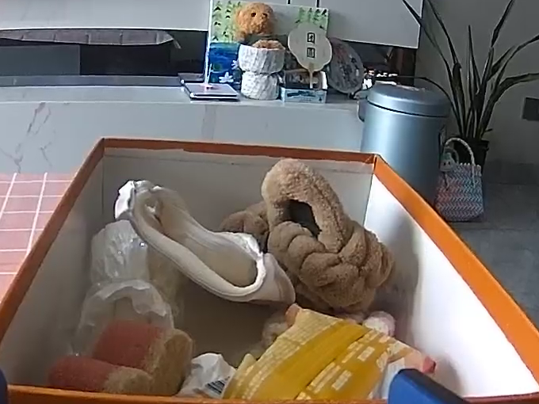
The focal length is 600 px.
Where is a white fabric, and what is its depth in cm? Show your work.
Position in the image: (224, 264)
Opposite edges: (118, 198), (292, 300)
Apparent size = sqrt((292 - 118)^2 + (300 - 198)^2) = 202 px
Actual size: about 11.7 cm
Depth = focal length * actual size / apparent size = 600 * 11.7 / 202 = 34.8 cm
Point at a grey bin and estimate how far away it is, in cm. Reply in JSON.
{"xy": [405, 120], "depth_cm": 154.9}
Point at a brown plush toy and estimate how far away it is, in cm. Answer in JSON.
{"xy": [255, 17], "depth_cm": 175.0}
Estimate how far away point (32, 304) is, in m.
0.242
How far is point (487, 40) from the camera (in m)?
1.957
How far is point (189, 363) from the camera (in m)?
0.284
